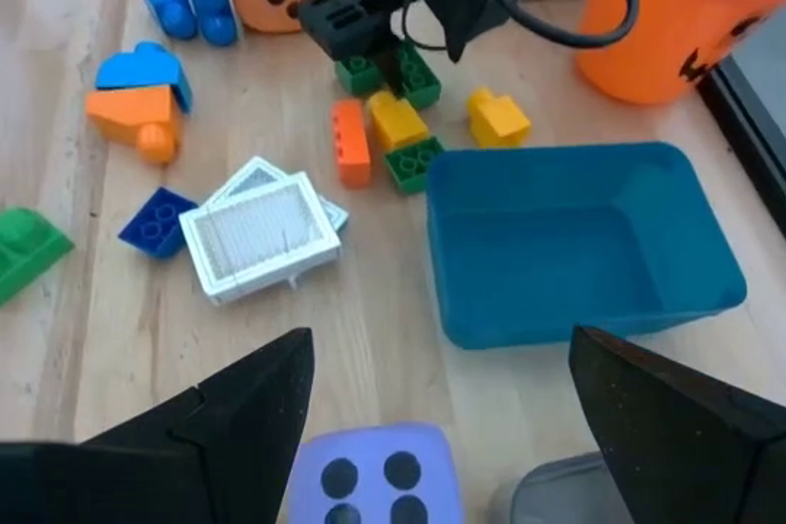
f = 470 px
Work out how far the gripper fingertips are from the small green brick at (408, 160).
27.2 cm
